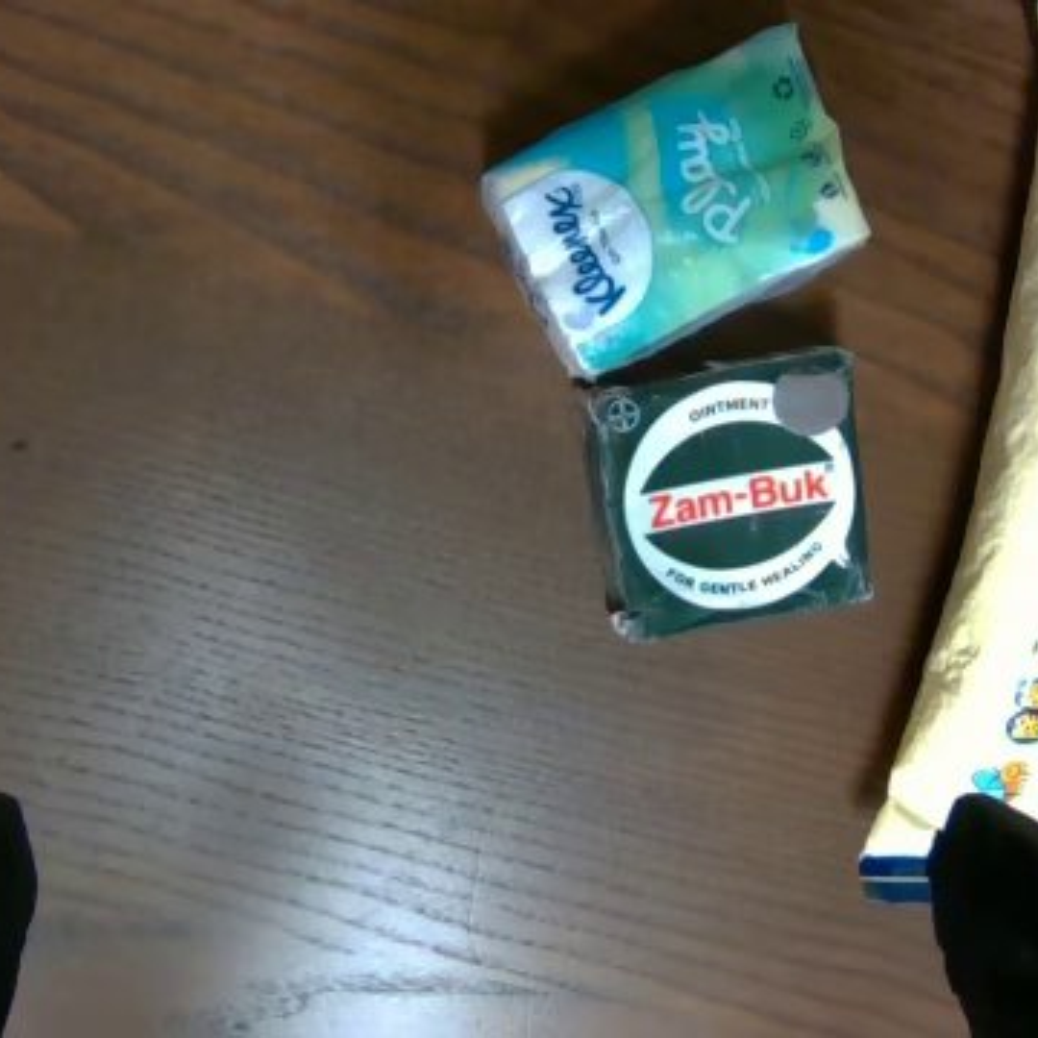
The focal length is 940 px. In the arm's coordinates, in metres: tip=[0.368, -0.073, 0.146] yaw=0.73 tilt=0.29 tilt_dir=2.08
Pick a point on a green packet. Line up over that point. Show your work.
Green packet: at (676, 206)
Spot straight below the gripper: (433, 545)
Offset right in the image: about 0.051 m
Offset up in the image: about 0.083 m
Image right, in the arm's axes = (cos(yaw), sin(yaw)) = (cos(0.73), sin(0.73)) = (0.745, 0.667)
Image up, in the arm's axes = (-sin(yaw), cos(yaw)) = (-0.667, 0.745)
Move = offset right * image right + offset up * image up = 0.051 * (0.745, 0.667) + 0.083 * (-0.667, 0.745) = (-0.017, 0.096) m
New position = tip + move = (0.368, -0.073) + (-0.017, 0.096) = (0.351, 0.023) m
Length of the move = sqrt((-0.017)^2 + 0.096^2) = 0.097 m
Lined up to begin with (within 0.02 m)? 0.097 >= 0.02, so no
